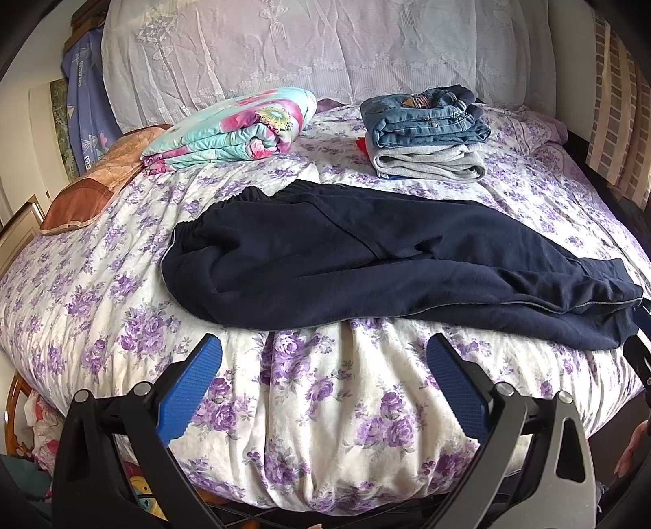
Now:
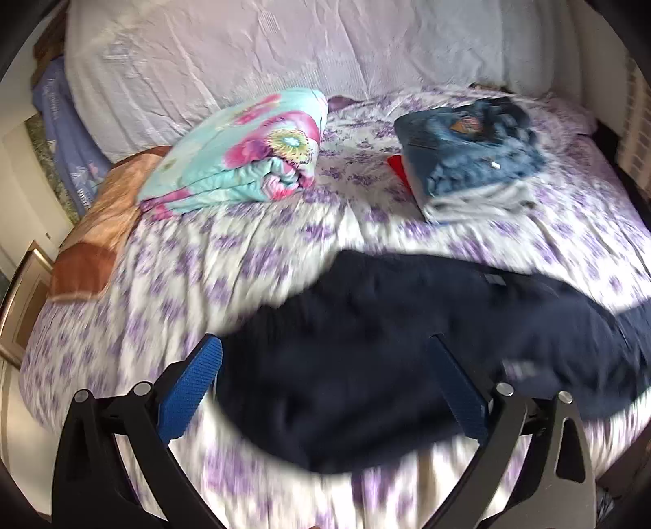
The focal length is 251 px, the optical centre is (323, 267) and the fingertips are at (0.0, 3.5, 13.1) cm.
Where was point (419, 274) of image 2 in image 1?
[358, 192]
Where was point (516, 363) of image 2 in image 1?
[452, 257]
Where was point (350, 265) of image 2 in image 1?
[301, 184]
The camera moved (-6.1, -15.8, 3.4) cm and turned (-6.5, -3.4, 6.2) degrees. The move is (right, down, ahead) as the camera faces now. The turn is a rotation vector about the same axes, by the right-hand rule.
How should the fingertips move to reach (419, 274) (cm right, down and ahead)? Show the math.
Same point in image 1: (358, 192)
Lens distortion: small
Without the rotation = (358, 192) rotated by (6.5, 3.4, -6.2) degrees = (365, 154)
Parallax in y = 154 − 274 = -120 px
Pixels from centre = 154 − 267 = -113 px
Depth = (focal length × move down − pixels from centre × move ahead) ÷ parallax = (251 × (-15.8) − (-113) × 3.4) ÷ (-120) = (-3965.8 − (-384.2)) ÷ (-120) = -3581.6 ÷ (-120) = 29.8 cm
Right of the camera ≈ 12.0 cm
Down from the camera ≈ 0.8 cm
Offset = (right, down, depth) − fingertips = (12.0, 0.8, 29.8) − (0.0, 3.5, 13.1) = (12.0, -2.7, 16.7) cm
Between the fingers? no
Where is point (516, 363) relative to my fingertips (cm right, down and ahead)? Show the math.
Same point in image 1: (452, 257)
Lens distortion: too large to triangulate
Estimated depth ≈ 19.6 cm
Right of the camera ≈ 20.8 cm
Down from the camera ≈ 10.4 cm
Offset = (right, down, depth) − fingertips = (20.8, 10.4, 19.6) − (0.0, 3.5, 13.1) = (20.8, 6.9, 6.5) cm
Between the fingers? no
